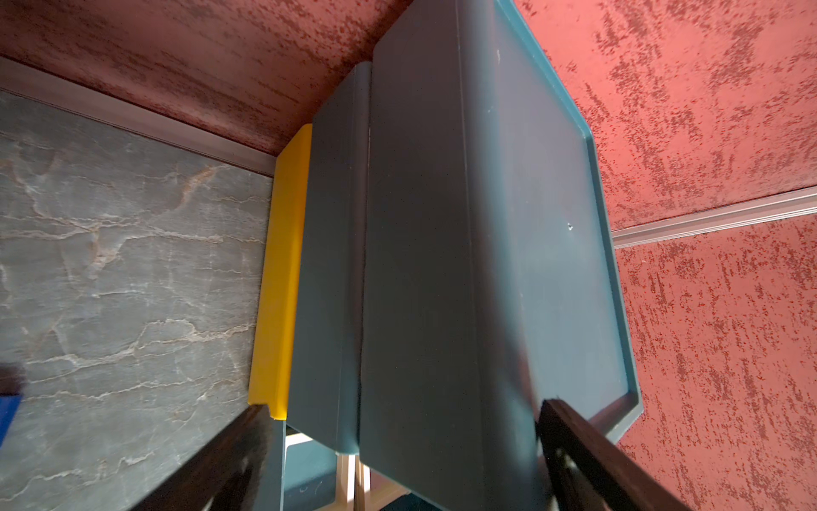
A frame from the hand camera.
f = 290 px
the yellow strip distance from fingertips (centimetres) = 13.8
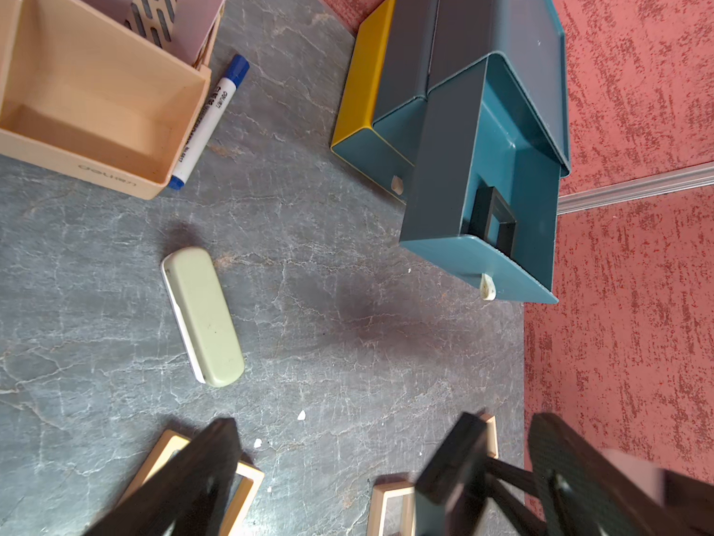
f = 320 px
the blue-capped marker distance from fingertips (centimetres) = 30.9
